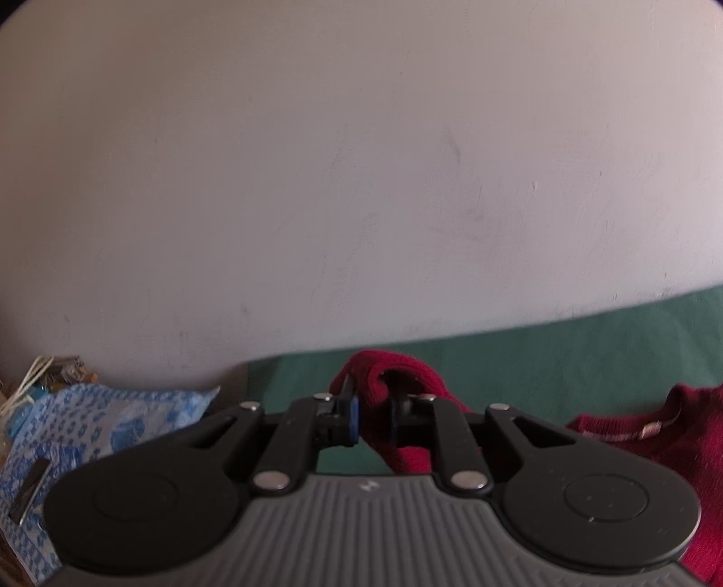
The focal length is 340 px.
Now determine: the spot at pixel (455, 312) or the spot at pixel (617, 93), which is farther from the camera?
spot at pixel (455, 312)
The spot at pixel (529, 212) further away than the spot at pixel (354, 293)?
No
Let me check the distance from the spot at pixel (617, 93) to the spot at pixel (354, 293). In centimetres, please. Just the number.
38.7
